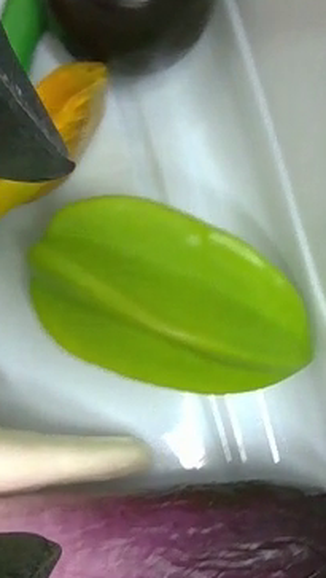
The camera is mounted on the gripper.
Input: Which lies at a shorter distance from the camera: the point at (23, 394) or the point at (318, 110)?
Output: the point at (318, 110)
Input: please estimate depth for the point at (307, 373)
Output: approximately 24.5 centimetres
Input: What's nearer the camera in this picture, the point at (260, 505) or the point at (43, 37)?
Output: the point at (260, 505)
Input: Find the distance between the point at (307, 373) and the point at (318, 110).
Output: approximately 9.3 centimetres
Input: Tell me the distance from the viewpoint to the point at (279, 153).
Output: approximately 23.5 centimetres
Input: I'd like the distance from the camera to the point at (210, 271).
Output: approximately 22.4 centimetres
